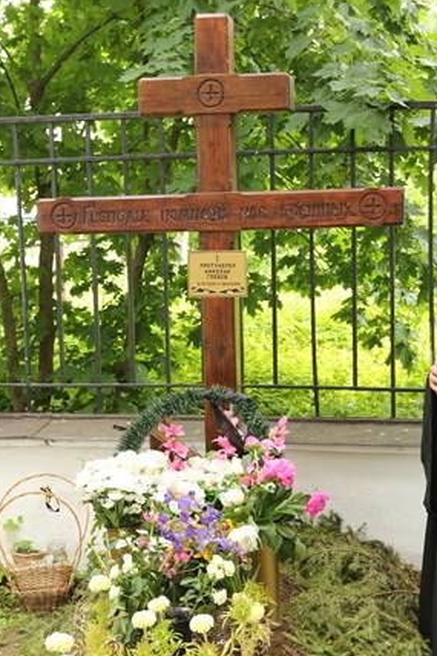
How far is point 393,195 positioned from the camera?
4.75 metres

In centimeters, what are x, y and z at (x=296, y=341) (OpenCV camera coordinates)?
(73, 12, 1086)

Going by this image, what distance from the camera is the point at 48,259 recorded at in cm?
705

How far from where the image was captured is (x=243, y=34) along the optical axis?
21.7 ft

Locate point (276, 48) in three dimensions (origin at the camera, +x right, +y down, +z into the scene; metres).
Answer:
(0.33, -1.57, 6.62)

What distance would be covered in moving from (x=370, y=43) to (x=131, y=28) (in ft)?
5.78

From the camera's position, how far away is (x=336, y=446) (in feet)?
17.9

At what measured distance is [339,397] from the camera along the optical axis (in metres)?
8.45

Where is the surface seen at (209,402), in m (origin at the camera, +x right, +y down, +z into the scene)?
(-0.04, 0.32, 4.95)

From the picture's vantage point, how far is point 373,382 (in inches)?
365

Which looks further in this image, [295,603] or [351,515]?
[351,515]

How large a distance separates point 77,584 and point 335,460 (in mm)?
1457

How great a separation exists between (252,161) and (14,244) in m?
1.73

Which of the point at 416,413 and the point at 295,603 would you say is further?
the point at 416,413

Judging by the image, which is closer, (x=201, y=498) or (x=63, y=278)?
(x=201, y=498)

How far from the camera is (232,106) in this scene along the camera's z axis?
488 centimetres

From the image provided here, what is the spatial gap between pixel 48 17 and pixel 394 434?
3415 millimetres

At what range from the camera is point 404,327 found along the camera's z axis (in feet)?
22.1

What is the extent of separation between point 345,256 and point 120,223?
84.5 inches

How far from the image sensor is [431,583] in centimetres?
469

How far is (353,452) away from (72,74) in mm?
3078

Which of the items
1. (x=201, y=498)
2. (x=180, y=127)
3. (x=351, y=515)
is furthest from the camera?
(x=180, y=127)

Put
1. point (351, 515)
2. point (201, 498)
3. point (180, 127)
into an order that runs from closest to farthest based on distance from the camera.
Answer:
point (201, 498), point (351, 515), point (180, 127)
